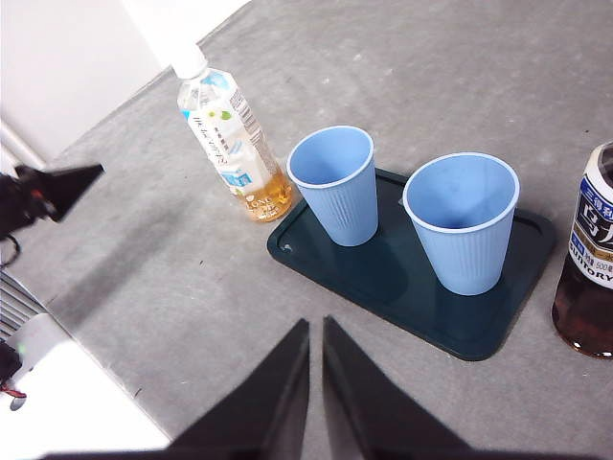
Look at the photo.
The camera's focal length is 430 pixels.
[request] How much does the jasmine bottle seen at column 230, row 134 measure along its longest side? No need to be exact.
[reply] Estimated 21cm.
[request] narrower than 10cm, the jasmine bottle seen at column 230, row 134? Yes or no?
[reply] Yes
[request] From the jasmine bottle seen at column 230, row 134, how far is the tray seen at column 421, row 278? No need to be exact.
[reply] That's roughly 24cm.
